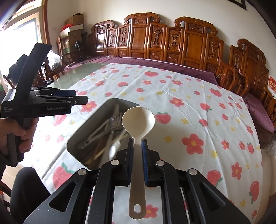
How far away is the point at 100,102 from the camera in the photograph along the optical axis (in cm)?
39.9

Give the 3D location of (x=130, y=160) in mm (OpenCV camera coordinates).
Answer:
(-6, 38, 87)

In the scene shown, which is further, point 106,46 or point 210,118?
point 106,46

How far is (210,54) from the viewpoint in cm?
82.9

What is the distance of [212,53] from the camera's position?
80.9cm

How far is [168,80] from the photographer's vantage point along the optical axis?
1.697 ft

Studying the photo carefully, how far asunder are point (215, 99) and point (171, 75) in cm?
28.3

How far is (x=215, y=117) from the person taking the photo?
12.70 inches

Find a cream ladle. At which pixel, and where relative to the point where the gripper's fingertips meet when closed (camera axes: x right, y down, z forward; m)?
[138,120], offset (0.000, -0.029, 0.045)

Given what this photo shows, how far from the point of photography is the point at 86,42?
147.8 cm

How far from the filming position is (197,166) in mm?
211

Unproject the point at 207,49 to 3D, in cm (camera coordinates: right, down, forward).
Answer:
(78.7, -75.3, 81.9)

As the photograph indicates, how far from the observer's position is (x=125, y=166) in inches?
3.12

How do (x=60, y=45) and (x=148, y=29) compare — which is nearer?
(x=148, y=29)

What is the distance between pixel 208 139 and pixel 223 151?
6.6 centimetres

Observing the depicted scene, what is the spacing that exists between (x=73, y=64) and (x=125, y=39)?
33.92 inches

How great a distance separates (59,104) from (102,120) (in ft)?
0.668

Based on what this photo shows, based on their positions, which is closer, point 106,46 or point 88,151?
point 88,151
